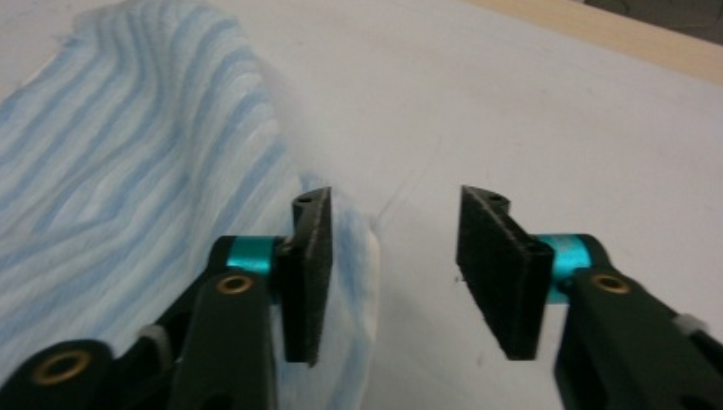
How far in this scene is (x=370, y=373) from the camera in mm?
126

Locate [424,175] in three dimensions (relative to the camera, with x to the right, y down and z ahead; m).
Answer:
(0.028, -0.013, 0.168)

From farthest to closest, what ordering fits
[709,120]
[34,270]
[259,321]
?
[709,120]
[34,270]
[259,321]

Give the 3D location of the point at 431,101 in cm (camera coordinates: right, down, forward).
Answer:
(3.5, -5.2, 19.2)

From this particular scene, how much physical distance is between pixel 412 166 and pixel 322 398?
0.343ft

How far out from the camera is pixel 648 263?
14.5 cm

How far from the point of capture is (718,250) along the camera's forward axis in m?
0.15

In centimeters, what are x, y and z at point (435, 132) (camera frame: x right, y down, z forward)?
(3.5, -3.4, 18.1)

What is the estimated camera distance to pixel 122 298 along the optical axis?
11.7 cm

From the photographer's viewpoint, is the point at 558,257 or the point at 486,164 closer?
the point at 558,257

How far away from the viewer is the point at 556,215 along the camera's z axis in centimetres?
15.7

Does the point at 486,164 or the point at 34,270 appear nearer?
the point at 34,270

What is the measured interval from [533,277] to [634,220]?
113mm

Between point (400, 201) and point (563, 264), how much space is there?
0.295 ft

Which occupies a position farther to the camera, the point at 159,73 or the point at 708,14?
the point at 708,14

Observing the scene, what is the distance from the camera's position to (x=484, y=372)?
12.6 cm

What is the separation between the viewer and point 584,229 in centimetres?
15.3

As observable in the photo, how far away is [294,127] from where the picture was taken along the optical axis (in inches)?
7.25

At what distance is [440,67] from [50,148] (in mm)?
194

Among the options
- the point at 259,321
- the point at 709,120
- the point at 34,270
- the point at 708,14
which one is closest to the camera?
the point at 259,321

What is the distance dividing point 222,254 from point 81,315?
0.232 ft

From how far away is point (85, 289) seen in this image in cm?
11.9

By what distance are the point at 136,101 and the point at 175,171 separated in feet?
0.20
